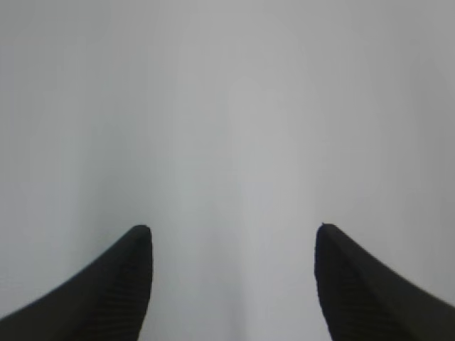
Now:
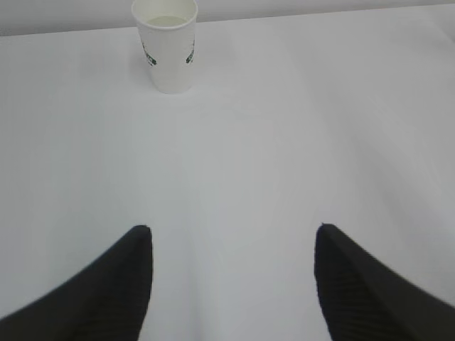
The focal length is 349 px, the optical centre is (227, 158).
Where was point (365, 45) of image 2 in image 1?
out of view
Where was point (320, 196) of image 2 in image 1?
[373, 144]
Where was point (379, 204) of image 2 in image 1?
[442, 160]
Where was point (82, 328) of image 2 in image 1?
on the gripper
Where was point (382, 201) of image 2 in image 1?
[447, 156]
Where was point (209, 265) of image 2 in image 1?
[240, 212]
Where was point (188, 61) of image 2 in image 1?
out of view
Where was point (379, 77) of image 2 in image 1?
out of view
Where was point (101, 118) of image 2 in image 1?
[126, 26]
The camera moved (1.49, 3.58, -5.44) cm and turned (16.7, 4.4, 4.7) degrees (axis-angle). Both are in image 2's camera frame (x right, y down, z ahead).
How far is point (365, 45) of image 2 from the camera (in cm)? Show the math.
Same point in image 1: out of view, so can't triangulate
Depth ≈ 61.1 cm
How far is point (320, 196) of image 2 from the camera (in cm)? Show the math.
Same point in image 1: (373, 144)
Lens distortion: small
With the camera's turn undone = (373, 144) rotated by (-16.7, -4.4, -4.7) degrees = (348, 235)
Disparity in y = 235 − 196 = 39 px
Pixels from centre = 235 − 158 = 77 px
Depth = (focal length × move down − pixels from centre × move ahead) / disparity = (349 × 3.58 − 77 × (-5.44)) / 39 = (1249.42 − (-418.88)) / 39 = 1668.3 / 39 = 42.8 cm
